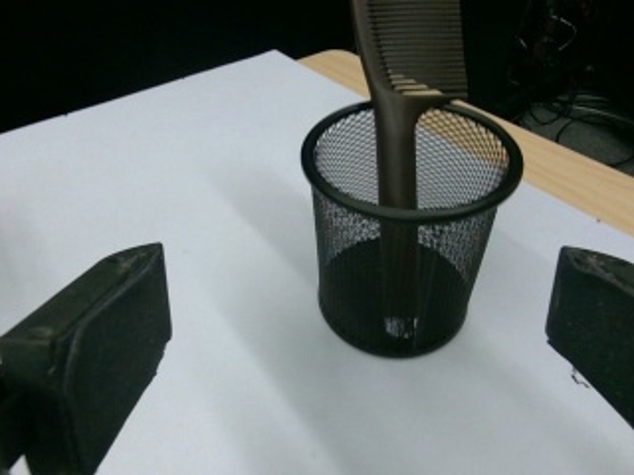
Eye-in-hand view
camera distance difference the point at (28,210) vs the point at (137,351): 10 in
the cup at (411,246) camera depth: 7 in
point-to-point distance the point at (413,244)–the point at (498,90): 62 in
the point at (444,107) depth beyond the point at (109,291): 5 in
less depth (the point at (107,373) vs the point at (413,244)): the point at (107,373)
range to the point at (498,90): 60 in
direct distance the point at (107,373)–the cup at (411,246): 5 in
